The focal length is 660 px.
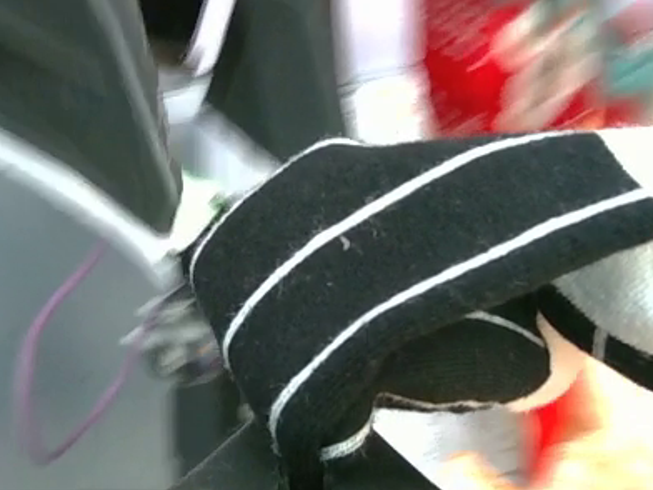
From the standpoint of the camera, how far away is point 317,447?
0.284 ft

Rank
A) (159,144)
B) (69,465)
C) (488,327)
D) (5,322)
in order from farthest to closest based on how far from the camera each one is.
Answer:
1. (5,322)
2. (69,465)
3. (159,144)
4. (488,327)

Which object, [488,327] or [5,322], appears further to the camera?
[5,322]

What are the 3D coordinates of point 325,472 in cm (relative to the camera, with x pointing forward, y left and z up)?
(8.6, 0.0, -3.1)

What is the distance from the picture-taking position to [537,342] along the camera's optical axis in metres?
0.117

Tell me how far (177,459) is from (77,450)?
9.0 cm

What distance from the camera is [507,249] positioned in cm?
7.6

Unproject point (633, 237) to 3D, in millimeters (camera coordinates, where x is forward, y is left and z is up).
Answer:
(74, -35, 1)

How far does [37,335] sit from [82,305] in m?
0.049

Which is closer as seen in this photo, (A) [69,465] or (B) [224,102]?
(B) [224,102]

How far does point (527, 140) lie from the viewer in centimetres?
8.0

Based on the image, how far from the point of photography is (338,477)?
8.3 cm

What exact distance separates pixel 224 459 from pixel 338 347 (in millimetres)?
25

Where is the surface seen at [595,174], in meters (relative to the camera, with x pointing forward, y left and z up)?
(0.076, -0.031, 0.008)

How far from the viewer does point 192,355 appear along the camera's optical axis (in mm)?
569

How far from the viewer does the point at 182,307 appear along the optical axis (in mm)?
596

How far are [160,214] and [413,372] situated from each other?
0.067m

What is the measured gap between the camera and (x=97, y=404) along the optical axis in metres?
0.557

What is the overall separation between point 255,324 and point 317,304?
0.034ft

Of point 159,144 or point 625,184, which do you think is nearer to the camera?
point 625,184

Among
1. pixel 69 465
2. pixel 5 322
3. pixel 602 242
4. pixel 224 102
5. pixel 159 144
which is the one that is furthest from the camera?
pixel 5 322

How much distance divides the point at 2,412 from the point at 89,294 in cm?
13.1

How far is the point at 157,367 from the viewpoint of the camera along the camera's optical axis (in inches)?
22.32
